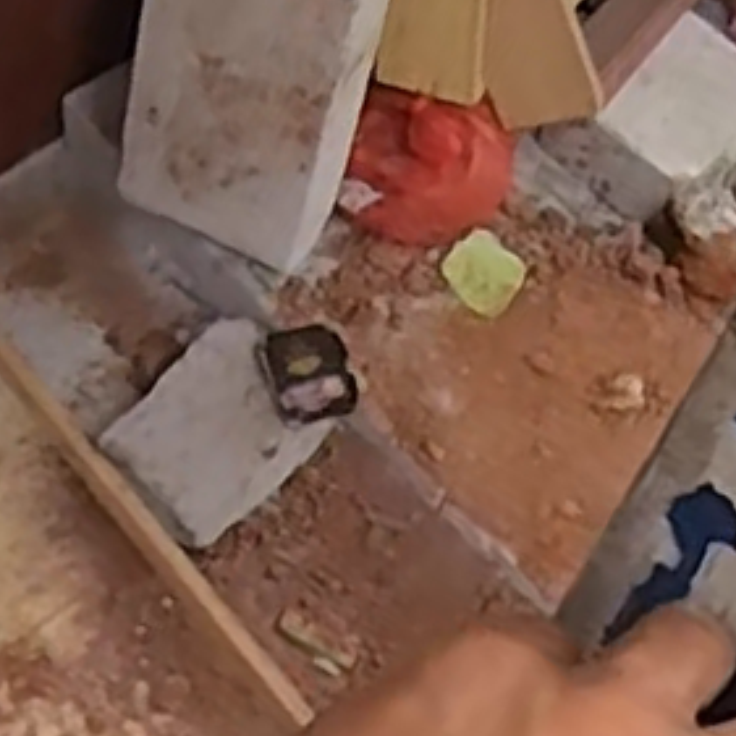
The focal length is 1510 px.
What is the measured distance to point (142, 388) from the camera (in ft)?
5.088

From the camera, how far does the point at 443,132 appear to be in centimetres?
148.3

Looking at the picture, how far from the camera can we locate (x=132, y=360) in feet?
5.090

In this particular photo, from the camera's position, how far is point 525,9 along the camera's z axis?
1.438 meters

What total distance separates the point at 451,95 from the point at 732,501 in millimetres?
1208

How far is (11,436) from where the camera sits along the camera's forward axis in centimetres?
148.6

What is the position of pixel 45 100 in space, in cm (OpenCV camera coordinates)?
(-35.9, -29.7, 164.8)

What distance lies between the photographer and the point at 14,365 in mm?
1343

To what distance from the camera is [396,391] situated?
58.61 inches

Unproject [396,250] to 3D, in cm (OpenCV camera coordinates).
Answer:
(2.9, -12.2, 155.1)

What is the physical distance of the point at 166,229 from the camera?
162.2 cm

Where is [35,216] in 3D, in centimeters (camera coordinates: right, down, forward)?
(-38.0, -17.3, 169.8)

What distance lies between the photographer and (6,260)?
1.625 m

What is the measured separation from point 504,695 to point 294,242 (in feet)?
3.947

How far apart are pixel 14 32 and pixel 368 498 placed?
1.943ft

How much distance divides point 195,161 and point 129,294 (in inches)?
7.82

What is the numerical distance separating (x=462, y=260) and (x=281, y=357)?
0.211 metres
